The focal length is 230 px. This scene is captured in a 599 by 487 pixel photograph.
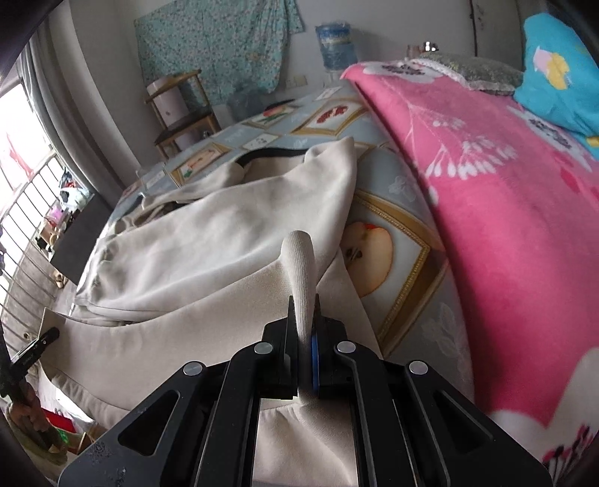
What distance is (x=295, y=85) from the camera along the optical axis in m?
1.523

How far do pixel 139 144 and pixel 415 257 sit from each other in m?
1.894

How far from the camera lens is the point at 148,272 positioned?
0.768 feet

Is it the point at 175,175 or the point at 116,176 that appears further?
the point at 116,176

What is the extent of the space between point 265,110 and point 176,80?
71.8 cm

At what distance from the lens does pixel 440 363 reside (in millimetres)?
113

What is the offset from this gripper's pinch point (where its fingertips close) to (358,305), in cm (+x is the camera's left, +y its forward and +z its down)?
(-3.4, 1.9, 0.3)

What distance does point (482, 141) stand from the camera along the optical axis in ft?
0.679

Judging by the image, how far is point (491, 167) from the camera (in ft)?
0.573

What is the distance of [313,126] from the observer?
363 millimetres

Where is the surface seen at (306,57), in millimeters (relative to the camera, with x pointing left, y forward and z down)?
(-7, 1341, -1466)

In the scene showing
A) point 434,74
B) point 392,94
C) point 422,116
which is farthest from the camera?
point 434,74

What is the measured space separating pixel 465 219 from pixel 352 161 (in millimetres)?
128

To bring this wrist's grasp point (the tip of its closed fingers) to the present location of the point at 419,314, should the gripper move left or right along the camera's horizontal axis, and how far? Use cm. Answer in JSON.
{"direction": "right", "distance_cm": 7.5}

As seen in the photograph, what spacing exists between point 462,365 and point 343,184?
181 millimetres

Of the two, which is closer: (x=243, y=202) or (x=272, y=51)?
(x=243, y=202)

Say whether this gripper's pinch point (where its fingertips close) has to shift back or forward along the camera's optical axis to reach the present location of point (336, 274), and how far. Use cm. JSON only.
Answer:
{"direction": "forward", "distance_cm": 3.2}

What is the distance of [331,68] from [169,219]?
1669mm

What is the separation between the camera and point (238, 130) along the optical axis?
488 mm

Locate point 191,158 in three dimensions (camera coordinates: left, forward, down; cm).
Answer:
(26.9, 46.6, -20.7)

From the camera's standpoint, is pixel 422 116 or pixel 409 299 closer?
pixel 409 299

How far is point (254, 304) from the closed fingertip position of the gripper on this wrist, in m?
0.039

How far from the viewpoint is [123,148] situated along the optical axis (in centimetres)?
116.9

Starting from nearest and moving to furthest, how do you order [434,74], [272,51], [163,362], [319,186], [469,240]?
[163,362]
[469,240]
[319,186]
[434,74]
[272,51]

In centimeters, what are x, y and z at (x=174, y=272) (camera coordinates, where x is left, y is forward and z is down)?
(14.2, 21.8, 2.9)

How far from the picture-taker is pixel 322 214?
7.77 inches

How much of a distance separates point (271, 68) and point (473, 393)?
6.504 ft
